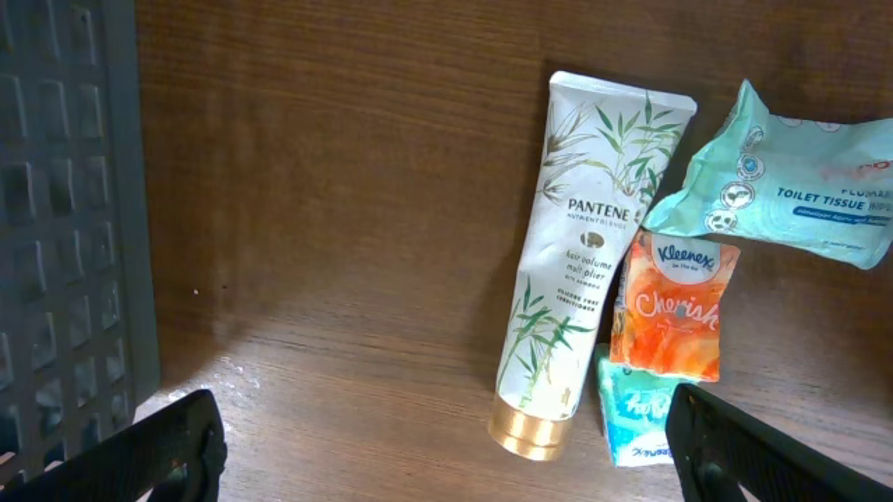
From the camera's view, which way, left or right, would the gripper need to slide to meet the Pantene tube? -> Right
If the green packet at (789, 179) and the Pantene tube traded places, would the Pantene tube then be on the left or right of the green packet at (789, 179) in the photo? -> Right
